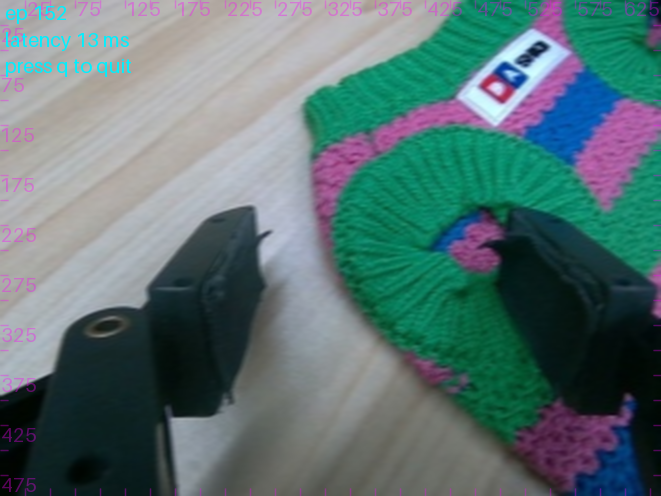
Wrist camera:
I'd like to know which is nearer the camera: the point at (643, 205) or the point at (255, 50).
I'd say the point at (643, 205).

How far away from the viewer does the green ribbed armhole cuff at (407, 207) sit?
Looks like 10 cm.

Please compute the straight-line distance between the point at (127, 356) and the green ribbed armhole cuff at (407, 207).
Close to 6 cm.

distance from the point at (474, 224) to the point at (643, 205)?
Roughly 4 cm.

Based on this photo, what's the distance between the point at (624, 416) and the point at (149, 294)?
Close to 9 cm.

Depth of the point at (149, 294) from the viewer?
It's 7 cm away.

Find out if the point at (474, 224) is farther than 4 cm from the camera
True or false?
True

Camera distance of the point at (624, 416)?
Around 8 cm.

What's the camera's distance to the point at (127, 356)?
The depth is 6 cm.

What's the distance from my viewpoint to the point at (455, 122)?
11 cm from the camera.

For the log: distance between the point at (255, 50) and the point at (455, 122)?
That's roughly 7 cm.

